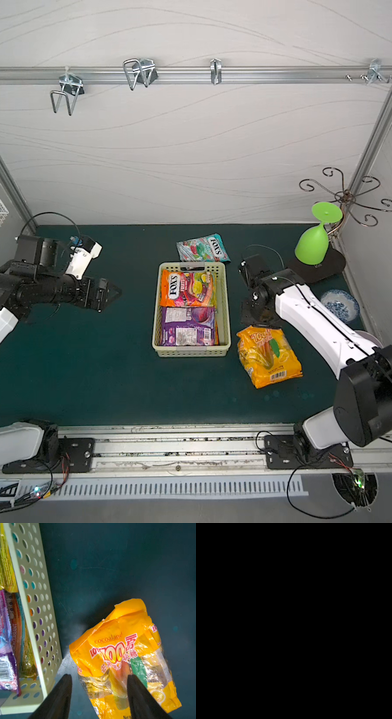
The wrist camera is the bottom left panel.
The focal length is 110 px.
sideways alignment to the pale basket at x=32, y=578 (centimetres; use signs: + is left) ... 8
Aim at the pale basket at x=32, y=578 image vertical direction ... up
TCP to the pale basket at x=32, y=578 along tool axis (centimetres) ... 8
